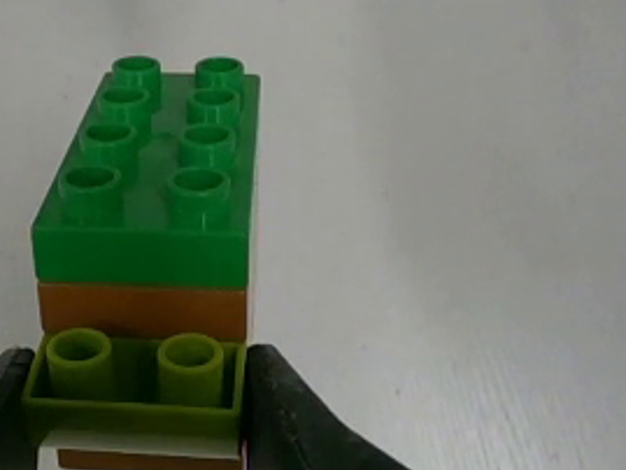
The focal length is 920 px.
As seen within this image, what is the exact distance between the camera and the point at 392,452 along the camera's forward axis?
36.6cm

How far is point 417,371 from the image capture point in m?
0.37

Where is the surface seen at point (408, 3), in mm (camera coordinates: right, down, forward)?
(40, -100, 408)

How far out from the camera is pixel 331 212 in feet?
1.27

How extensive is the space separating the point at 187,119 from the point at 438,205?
0.24 m

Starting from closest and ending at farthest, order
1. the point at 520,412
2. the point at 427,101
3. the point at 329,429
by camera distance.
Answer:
the point at 329,429 < the point at 520,412 < the point at 427,101

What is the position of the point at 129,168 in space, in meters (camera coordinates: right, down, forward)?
(-0.029, -0.011, 0.145)

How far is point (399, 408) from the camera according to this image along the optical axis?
1.214ft

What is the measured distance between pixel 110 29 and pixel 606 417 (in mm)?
259

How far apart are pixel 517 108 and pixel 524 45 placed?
2.8cm

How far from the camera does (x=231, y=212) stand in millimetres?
136

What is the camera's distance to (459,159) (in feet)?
1.29

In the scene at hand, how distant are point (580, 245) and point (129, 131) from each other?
27.6 cm

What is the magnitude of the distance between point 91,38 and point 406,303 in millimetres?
177

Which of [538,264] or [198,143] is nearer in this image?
[198,143]

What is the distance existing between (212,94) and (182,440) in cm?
6.6

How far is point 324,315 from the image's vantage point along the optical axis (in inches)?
14.82

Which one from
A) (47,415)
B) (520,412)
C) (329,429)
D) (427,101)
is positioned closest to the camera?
(329,429)

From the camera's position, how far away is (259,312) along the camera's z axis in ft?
1.23

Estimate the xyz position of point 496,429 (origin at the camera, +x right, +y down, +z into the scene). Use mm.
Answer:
(70, 76, 370)

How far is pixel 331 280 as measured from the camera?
38.0cm

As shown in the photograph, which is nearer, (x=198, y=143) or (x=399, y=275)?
(x=198, y=143)
